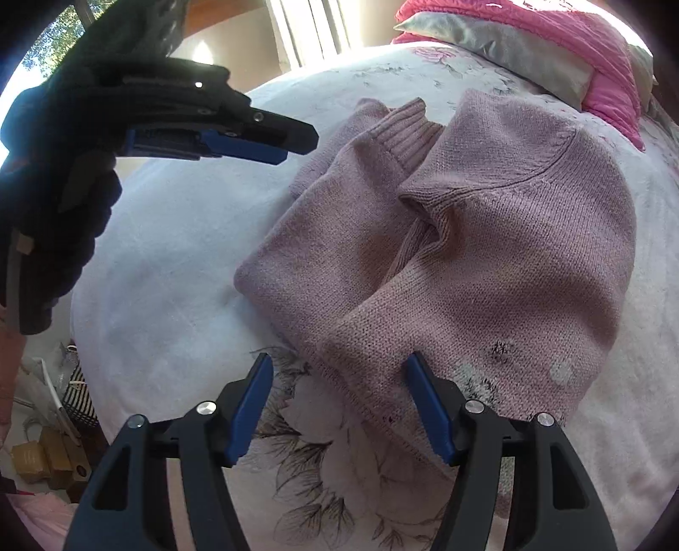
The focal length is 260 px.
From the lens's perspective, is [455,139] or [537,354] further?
[455,139]

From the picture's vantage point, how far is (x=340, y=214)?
0.554 feet

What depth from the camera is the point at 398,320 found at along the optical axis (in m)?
0.124

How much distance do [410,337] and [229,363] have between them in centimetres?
11.3

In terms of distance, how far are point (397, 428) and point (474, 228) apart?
114mm

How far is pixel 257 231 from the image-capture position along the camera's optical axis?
0.204m

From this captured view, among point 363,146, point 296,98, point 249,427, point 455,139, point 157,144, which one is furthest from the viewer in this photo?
point 296,98

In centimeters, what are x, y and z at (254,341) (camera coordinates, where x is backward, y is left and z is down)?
(-15.9, 5.4, 3.4)

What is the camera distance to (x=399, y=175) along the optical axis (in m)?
0.181

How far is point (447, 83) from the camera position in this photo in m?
0.294

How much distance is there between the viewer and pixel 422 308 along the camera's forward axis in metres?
0.128

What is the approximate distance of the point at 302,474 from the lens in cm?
12.3

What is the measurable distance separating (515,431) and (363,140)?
0.669 feet

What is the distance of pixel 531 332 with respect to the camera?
101mm

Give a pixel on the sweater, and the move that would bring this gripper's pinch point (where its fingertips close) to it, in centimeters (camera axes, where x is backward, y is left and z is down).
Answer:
(487, 237), offset (0.6, -8.0, -6.4)

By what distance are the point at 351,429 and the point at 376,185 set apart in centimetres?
16.5

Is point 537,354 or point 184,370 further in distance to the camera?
point 184,370

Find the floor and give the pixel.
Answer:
(24, 409)

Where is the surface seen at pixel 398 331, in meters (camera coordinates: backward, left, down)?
(-0.122, -0.028, 0.021)
